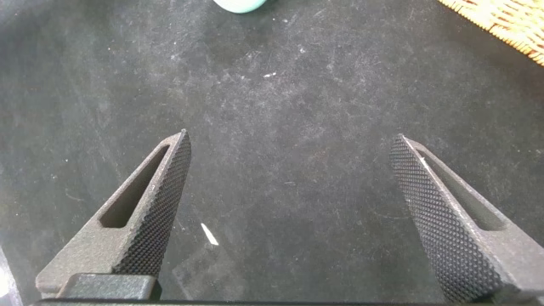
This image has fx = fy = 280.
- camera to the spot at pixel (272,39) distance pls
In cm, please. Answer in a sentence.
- The photo places the spot at pixel (272,39) at a depth of 25.6 cm.
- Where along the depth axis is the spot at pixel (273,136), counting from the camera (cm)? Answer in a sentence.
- In this image, the depth of the spot at pixel (273,136) is roughly 23.3 cm.
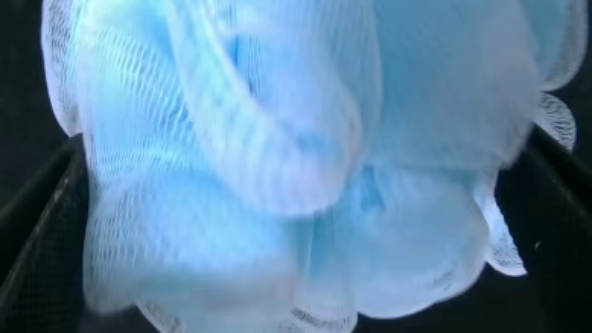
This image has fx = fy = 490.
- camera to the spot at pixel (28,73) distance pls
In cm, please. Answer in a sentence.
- The photo places the spot at pixel (28,73) at a depth of 16.8 cm.
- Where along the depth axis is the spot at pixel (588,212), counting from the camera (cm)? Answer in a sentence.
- In this image, the depth of the spot at pixel (588,212) is roughly 9.0 cm.
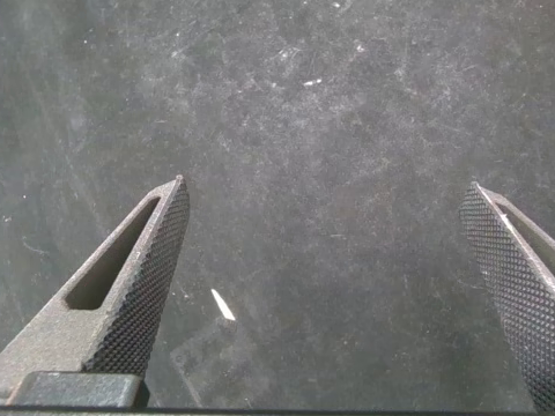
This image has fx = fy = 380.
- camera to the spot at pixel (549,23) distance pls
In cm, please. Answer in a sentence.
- The photo places the spot at pixel (549,23) at a depth of 20.0 cm.
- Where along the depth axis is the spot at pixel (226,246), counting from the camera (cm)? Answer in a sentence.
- In this image, the depth of the spot at pixel (226,246) is roughly 22.9 cm.
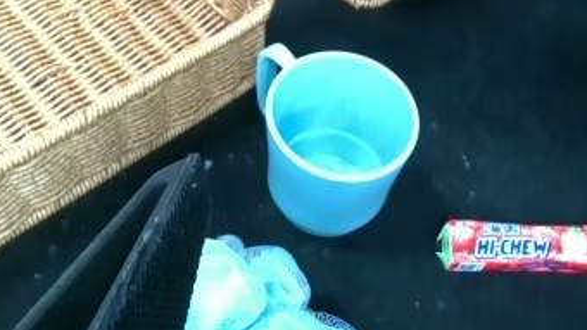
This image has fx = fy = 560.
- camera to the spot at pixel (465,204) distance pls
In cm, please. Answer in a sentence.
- The photo places the spot at pixel (465,204) at a depth of 36.7 cm.
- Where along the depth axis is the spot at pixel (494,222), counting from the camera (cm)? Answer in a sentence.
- In this image, the depth of the spot at pixel (494,222) is roughly 36.1 cm.
